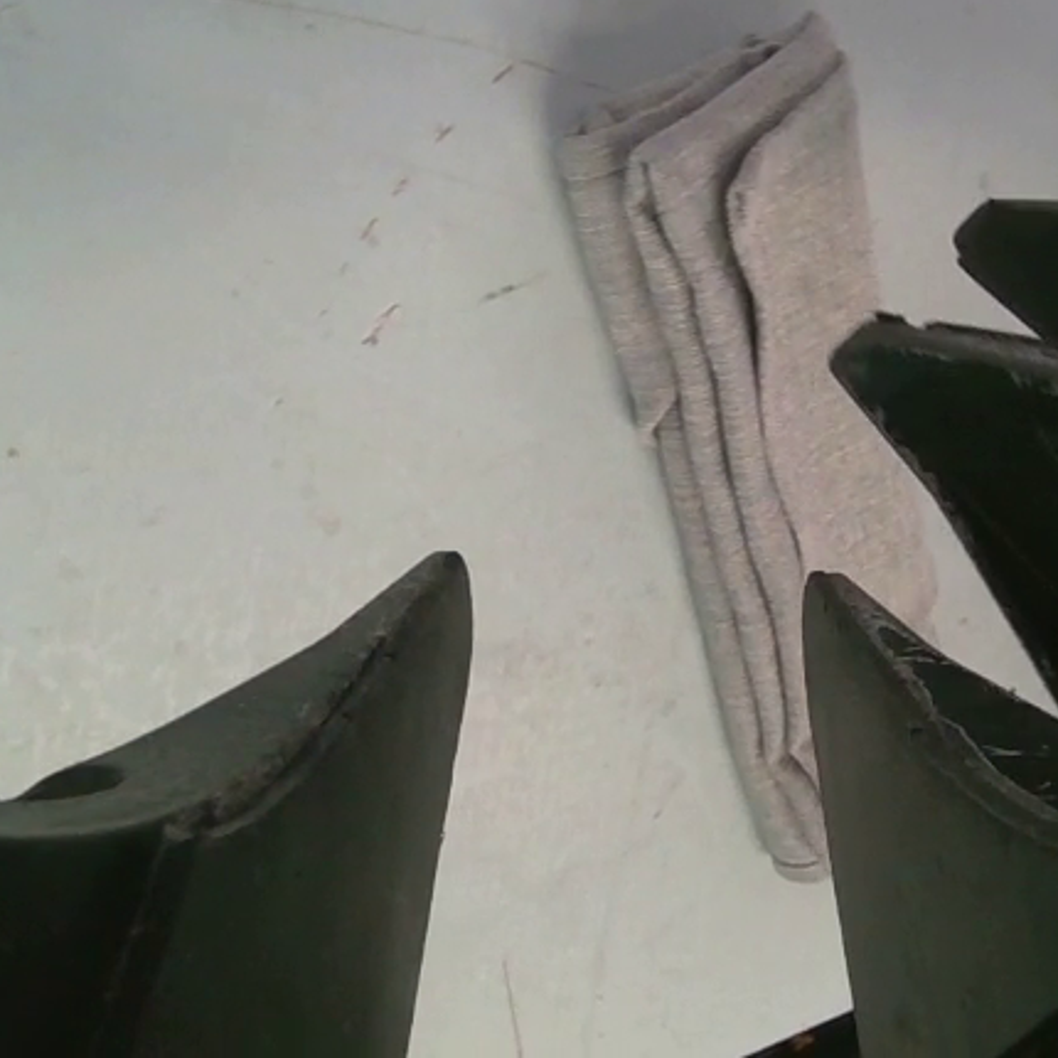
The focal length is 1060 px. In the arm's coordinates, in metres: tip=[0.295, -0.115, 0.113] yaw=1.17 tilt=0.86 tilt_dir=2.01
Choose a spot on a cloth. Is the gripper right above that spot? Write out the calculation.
Cloth: pixel (712, 161)
Where the gripper would land: (339, 447)
Offset right in the picture ~ 0.079 m
Offset up in the picture ~ 0.060 m
Picture right, in the arm's axes = (cos(yaw), sin(yaw)) = (cos(1.17), sin(1.17)) = (0.390, 0.921)
Picture up, in the arm's axes = (-sin(yaw), cos(yaw)) = (-0.921, 0.390)
Move = offset right * picture right + offset up * picture up = 0.079 * (0.390, 0.921) + 0.060 * (-0.921, 0.390) = (-0.024, 0.096) m
Goal = tip + move = (0.295, -0.115) + (-0.024, 0.096) = (0.271, -0.019) m
Distance to move = sqrt((-0.024)**2 + 0.096**2) = 0.099 m
Lined up (within 0.02 m)? 0.099 >= 0.02, so no
